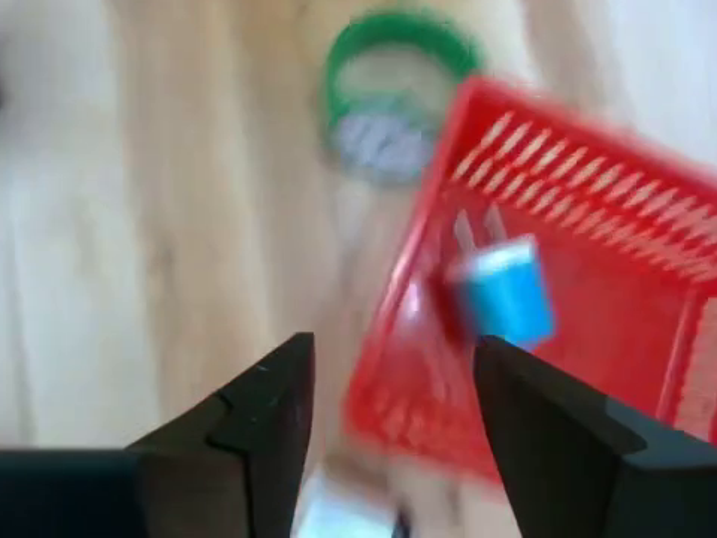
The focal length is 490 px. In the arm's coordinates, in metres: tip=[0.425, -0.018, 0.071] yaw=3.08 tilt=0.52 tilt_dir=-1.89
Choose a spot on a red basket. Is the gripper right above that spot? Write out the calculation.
Red basket: pixel (619, 313)
Spot straight below the gripper: (373, 350)
Error right in the picture ≈ 0.116 m
Error up in the picture ≈ 0.013 m
Picture right, in the arm's axes = (cos(yaw), sin(yaw)) = (cos(3.08), sin(3.08)) = (-0.998, 0.062)
Picture up, in the arm's axes = (-sin(yaw), cos(yaw)) = (-0.062, -0.998)
Move = error right * picture right + error up * picture up = 0.116 * (-0.998, 0.062) + 0.013 * (-0.062, -0.998) = (-0.117, -0.006) m
New position = tip + move = (0.425, -0.018) + (-0.117, -0.006) = (0.308, -0.024) m
Distance to move = sqrt((-0.117)^2 + (-0.006)^2) = 0.117 m
Lined up (within 0.02 m)? 0.117 >= 0.02, so no
